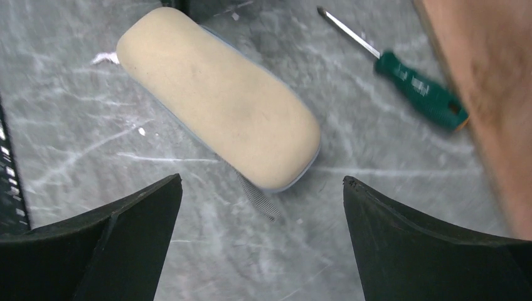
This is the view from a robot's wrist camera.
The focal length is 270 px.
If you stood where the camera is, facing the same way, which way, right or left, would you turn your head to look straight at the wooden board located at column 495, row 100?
right
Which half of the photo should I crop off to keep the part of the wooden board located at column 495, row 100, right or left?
left
